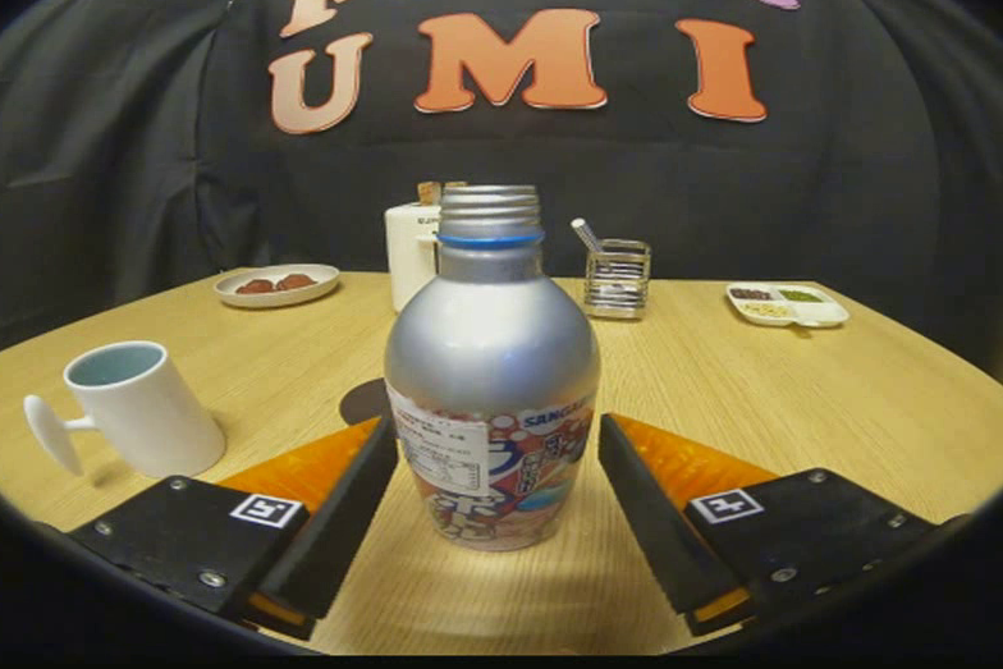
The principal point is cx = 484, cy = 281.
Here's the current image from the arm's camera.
Q: Express the location of the bottle relative to the camera as a 3D vector in inches, with the axes being x right, y down, z forward.
A: (0.1, 1.1, 4.5)
